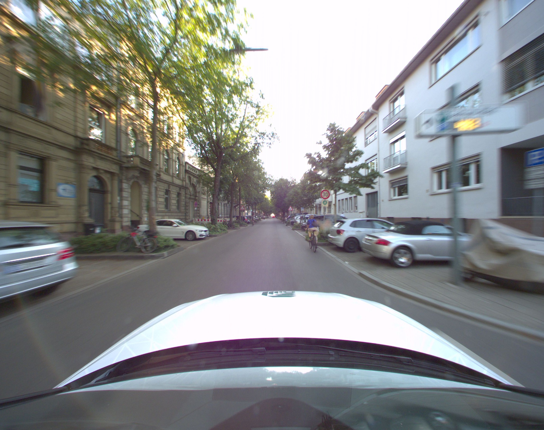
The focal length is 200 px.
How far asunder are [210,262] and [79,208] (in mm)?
9867

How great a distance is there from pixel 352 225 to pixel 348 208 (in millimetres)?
16662

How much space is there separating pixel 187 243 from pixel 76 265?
7717 mm

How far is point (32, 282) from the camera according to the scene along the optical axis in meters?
3.41

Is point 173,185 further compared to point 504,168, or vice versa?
point 173,185

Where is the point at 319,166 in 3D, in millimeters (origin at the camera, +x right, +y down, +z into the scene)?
(2519, -2693, 11774)

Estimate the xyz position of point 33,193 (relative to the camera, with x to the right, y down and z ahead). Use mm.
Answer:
(-11640, -959, 9783)

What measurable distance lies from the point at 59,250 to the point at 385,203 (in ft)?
59.1

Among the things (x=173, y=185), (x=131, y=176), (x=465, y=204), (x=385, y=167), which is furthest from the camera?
(x=173, y=185)

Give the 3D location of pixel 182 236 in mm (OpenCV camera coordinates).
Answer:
(-5831, 1377, 12734)

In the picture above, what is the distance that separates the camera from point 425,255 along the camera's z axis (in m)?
6.01

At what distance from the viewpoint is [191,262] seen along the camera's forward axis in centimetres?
702

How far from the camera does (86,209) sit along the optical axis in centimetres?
1142

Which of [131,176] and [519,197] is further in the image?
[131,176]

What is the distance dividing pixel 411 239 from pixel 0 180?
1527 cm

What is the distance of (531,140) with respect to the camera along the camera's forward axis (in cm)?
725

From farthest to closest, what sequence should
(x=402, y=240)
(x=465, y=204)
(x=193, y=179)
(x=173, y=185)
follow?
1. (x=193, y=179)
2. (x=173, y=185)
3. (x=465, y=204)
4. (x=402, y=240)

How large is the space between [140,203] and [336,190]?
50.2ft

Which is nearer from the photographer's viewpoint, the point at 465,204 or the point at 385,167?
the point at 465,204

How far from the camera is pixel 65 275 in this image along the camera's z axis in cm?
394

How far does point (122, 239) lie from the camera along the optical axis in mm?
8208

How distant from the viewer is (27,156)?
9552mm

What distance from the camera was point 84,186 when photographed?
1139cm
